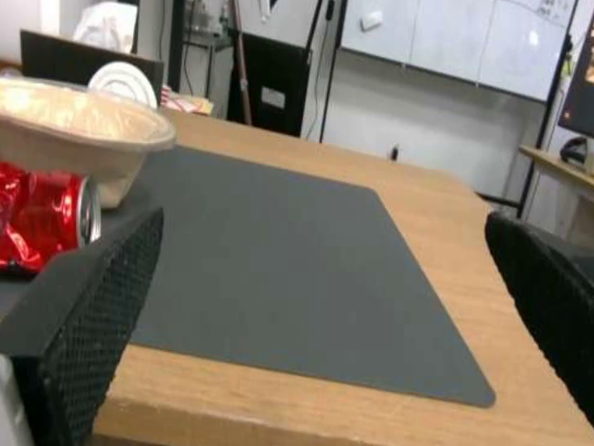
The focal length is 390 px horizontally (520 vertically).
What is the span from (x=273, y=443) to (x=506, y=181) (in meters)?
3.387

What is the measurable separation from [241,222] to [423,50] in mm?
2405

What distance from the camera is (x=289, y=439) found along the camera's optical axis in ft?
0.697

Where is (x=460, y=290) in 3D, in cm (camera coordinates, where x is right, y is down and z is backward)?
(16.1, 5.0, -39.1)

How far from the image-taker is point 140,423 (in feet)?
0.672

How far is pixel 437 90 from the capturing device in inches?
115.20

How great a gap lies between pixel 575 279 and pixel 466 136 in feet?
10.613

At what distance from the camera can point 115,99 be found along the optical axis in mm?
422

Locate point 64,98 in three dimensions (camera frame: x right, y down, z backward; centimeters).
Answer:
(-24.8, -9.9, -41.1)

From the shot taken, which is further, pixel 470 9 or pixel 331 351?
pixel 470 9

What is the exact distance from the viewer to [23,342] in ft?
0.219

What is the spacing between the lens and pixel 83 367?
76 mm

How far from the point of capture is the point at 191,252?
339mm

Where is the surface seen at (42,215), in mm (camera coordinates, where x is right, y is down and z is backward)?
(-168, -4, -255)

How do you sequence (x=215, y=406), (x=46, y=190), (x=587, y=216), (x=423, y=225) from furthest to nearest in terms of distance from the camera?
(x=587, y=216), (x=423, y=225), (x=46, y=190), (x=215, y=406)

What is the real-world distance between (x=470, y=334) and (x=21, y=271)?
33.8 cm

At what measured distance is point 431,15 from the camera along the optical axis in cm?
243.6

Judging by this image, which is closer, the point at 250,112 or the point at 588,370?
the point at 588,370

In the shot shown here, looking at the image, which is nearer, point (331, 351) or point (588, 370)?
point (588, 370)

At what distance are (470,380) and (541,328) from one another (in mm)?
195

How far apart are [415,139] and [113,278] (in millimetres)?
3124

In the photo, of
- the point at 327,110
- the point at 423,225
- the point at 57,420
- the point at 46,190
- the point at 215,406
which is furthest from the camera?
the point at 327,110

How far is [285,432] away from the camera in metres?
0.213
